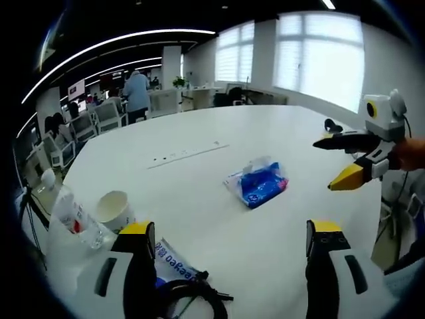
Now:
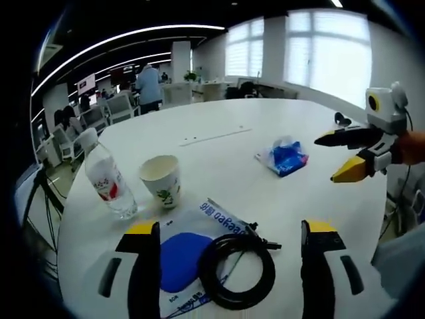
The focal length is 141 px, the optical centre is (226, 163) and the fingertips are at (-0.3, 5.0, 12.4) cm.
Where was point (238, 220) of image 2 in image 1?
[188, 266]
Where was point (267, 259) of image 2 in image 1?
[219, 308]
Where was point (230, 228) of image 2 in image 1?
[181, 272]
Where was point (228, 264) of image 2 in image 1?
[177, 309]
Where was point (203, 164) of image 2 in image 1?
[167, 192]
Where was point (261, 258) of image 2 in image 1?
[213, 307]
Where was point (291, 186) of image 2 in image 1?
[262, 218]
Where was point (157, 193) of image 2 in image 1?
[112, 231]
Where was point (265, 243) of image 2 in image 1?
[215, 293]
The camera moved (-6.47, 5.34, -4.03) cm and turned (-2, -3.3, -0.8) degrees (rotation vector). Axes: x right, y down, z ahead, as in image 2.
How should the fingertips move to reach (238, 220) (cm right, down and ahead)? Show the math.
Match in image 1: (188, 266)
Lens distortion: too large to triangulate
Estimated depth ≈ 20.6 cm
Right of the camera ≈ 1.8 cm
Down from the camera ≈ 8.7 cm
Offset = (right, down, depth) - fingertips = (1.8, 8.7, 20.6) - (-0.3, 5.0, 12.4) = (2.1, 3.7, 8.2) cm
Is that point where the fingertips would close? no
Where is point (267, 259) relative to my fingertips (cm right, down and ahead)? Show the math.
Match in image 1: (219, 308)
Lens distortion: too large to triangulate
Estimated depth ≈ 16.1 cm
Right of the camera ≈ 5.8 cm
Down from the camera ≈ 13.6 cm
Offset = (right, down, depth) - fingertips = (5.8, 13.6, 16.1) - (-0.3, 5.0, 12.4) = (6.1, 8.6, 3.7) cm
Is that point where the fingertips would close? no
